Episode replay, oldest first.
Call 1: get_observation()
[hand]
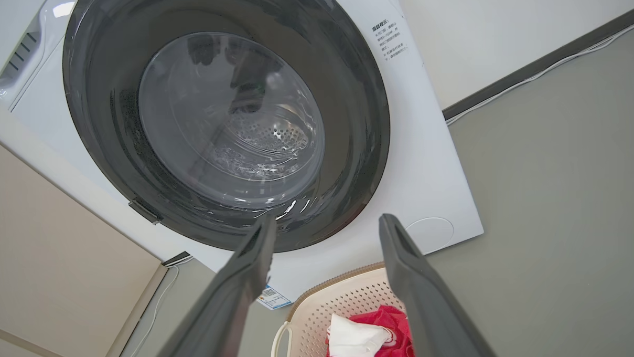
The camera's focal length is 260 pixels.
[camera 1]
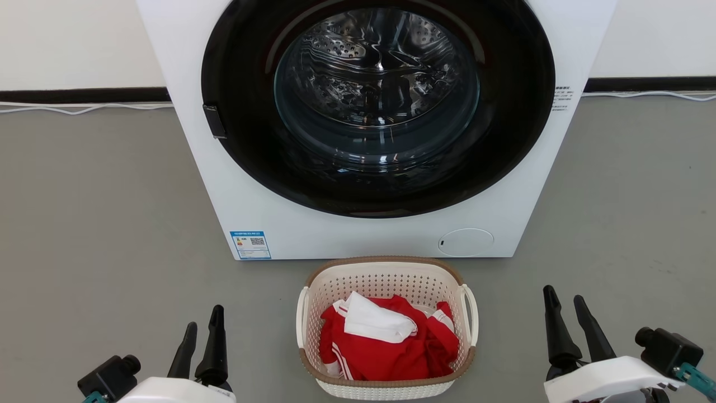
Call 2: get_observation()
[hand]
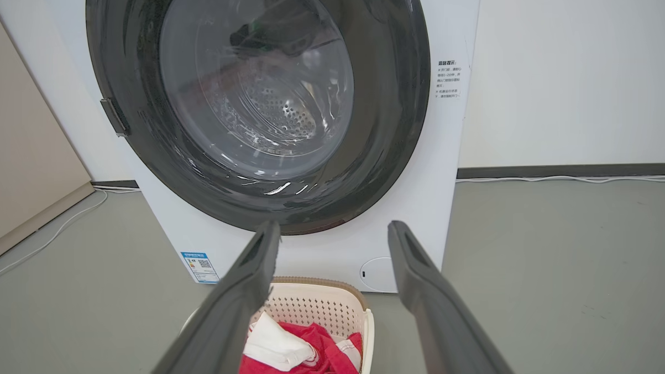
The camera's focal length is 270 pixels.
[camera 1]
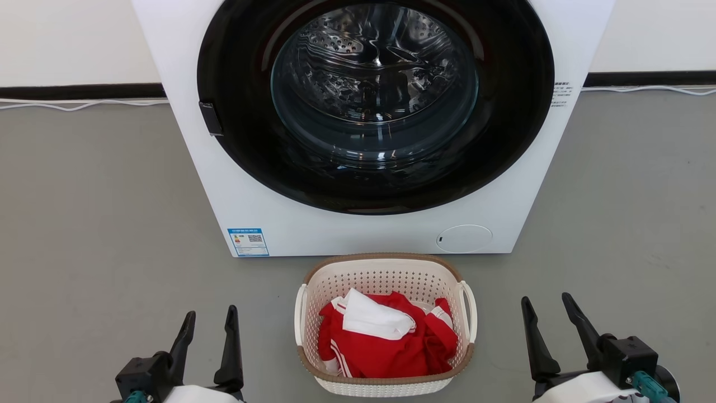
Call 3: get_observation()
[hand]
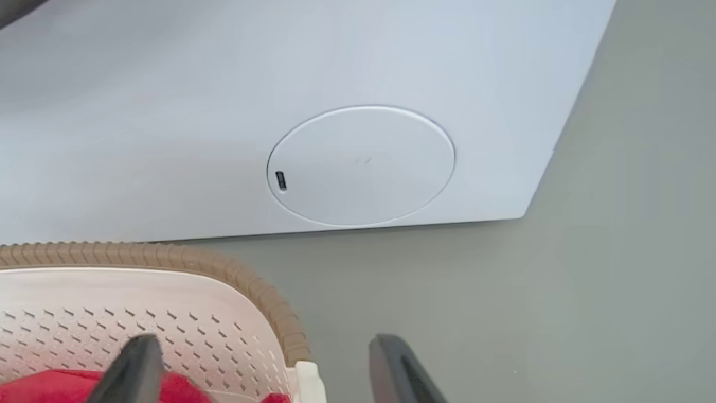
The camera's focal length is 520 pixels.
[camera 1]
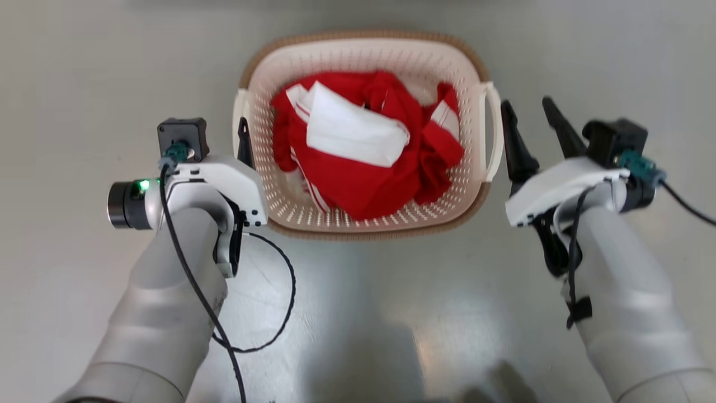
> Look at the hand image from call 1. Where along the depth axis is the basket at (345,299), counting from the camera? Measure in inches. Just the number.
21
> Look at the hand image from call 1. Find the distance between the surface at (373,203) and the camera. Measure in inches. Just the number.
19
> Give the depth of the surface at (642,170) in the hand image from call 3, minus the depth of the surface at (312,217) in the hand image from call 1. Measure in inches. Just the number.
-3
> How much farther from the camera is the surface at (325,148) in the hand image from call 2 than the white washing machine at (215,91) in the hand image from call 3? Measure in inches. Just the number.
7
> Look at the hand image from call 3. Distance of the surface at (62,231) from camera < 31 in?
yes
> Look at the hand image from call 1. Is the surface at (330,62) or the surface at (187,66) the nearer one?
surface at (330,62)
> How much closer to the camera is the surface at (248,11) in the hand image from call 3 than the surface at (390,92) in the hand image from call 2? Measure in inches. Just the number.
5
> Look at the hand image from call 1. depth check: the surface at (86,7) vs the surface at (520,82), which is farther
surface at (520,82)
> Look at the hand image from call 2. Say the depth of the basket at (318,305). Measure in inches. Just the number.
21
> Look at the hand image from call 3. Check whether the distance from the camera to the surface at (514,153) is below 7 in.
no
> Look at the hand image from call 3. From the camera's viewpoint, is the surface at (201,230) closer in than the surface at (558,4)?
no
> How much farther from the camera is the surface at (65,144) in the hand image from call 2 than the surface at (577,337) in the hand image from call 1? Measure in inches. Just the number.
27
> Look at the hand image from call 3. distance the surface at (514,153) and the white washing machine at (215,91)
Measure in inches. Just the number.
6
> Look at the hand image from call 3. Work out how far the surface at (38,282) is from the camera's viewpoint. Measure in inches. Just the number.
9
